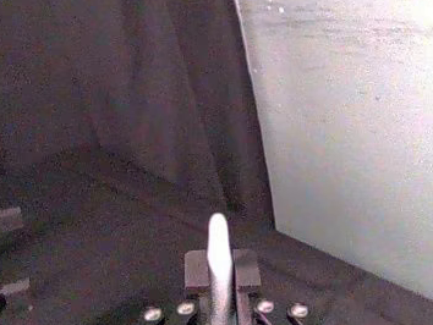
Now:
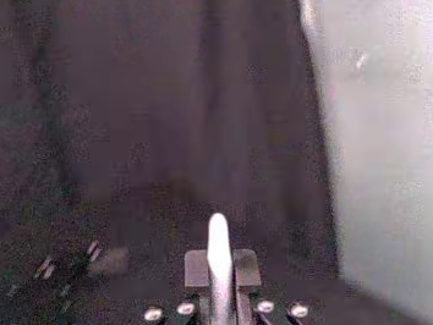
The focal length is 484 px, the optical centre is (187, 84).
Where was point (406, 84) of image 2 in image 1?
[325, 31]
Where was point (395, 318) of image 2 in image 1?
[309, 257]
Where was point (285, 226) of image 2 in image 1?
[221, 182]
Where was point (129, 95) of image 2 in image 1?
[48, 61]
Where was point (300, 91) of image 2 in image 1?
[225, 45]
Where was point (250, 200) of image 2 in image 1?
[183, 160]
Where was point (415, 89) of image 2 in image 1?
[333, 35]
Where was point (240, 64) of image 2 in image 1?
[162, 21]
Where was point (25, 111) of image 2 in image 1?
out of view
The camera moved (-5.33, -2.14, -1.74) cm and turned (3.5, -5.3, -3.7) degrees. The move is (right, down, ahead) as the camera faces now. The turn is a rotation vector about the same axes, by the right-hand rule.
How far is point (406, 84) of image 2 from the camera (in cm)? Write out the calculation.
Match in image 1: (325, 31)
Lens distortion: small
Without the rotation = (325, 31) rotated by (-3.5, 5.3, 3.7) degrees = (376, 70)
Shift in x = 376 - 406 = -30 px
Pixels from centre = 376 - 187 = 189 px
Depth = (focal length * move right - pixels from centre * move ahead) / shift = (484 * (-5.33) - 189 * (-1.74)) / (-30) = (-2579.72 - (-328.86)) / (-30) = -2250.86 / (-30) = 75.0 cm
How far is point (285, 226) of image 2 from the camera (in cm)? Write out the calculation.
Match in image 1: (221, 182)
Lens distortion: small
Without the rotation = (221, 182) rotated by (-3.5, 5.3, 3.7) degrees = (260, 218)
Shift in x = 260 - 285 = -25 px
Pixels from centre = 260 - 187 = 73 px
Depth = (focal length * move right - pixels from centre * move ahead) / shift = (484 * (-5.33) - 73 * (-1.74)) / (-25) = (-2579.72 - (-127.02)) / (-25) = -2452.7 / (-25) = 98.1 cm
